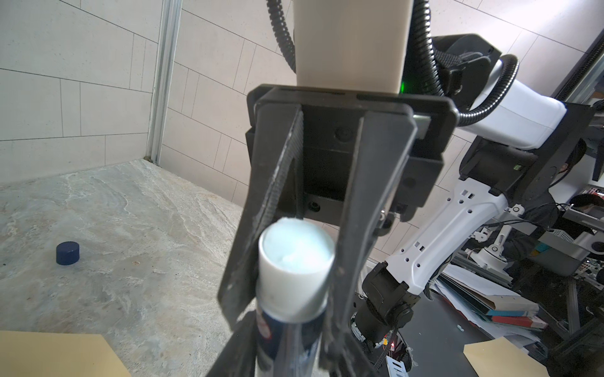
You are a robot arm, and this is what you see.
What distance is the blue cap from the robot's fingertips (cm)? 42
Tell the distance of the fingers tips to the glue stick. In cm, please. 5
